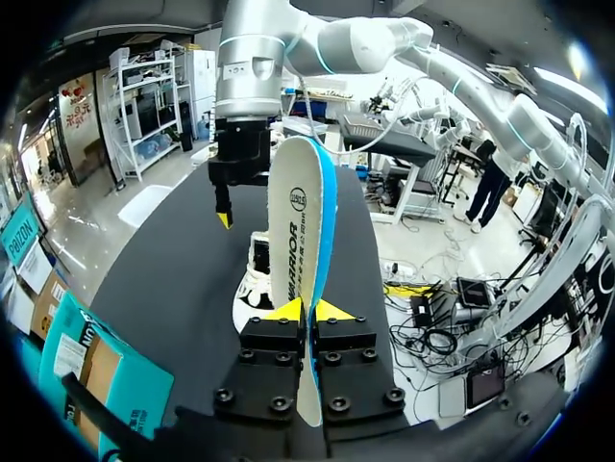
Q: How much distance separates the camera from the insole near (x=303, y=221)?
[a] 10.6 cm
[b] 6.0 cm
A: [a] 10.6 cm
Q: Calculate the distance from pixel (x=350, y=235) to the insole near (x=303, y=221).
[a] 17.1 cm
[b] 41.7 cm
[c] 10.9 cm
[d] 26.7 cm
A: [b] 41.7 cm
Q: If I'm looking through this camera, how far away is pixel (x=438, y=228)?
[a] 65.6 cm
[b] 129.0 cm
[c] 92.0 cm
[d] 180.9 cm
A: [d] 180.9 cm
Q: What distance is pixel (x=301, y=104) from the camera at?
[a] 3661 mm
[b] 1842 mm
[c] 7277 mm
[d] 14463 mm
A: [a] 3661 mm
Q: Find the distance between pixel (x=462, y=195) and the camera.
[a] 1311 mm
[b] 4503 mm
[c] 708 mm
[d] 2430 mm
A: [d] 2430 mm
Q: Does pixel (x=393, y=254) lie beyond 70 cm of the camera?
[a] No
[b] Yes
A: [b] Yes
